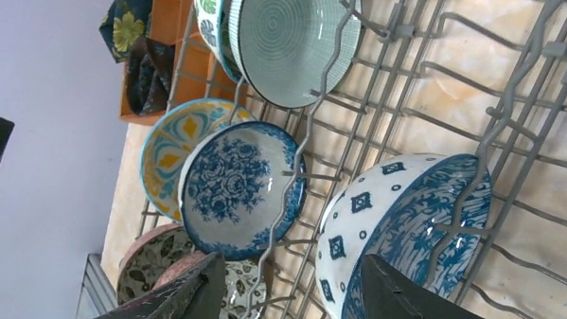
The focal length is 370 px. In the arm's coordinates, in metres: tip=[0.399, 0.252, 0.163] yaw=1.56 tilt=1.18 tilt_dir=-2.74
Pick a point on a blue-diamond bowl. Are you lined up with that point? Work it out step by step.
Blue-diamond bowl: at (374, 214)
Where the gripper would land if lowered straight down: (332, 258)
Error right in the image ≈ 0.022 m
Error up in the image ≈ 0.018 m
Image right, in the arm's axes = (cos(yaw), sin(yaw)) = (cos(1.56), sin(1.56)) = (0.011, 1.000)
Image up, in the arm's axes = (-sin(yaw), cos(yaw)) = (-1.000, 0.011)
Move = error right × image right + error up × image up = 0.022 × (0.011, 1.000) + 0.018 × (-1.000, 0.011) = (-0.018, 0.022) m
Target = tip + move = (0.399, 0.252) + (-0.018, 0.022) = (0.381, 0.274) m
Length of the move = √((-0.018)² + 0.022²) = 0.028 m
Lined up (within 0.02 m)? 0.028 ≥ 0.02, so no
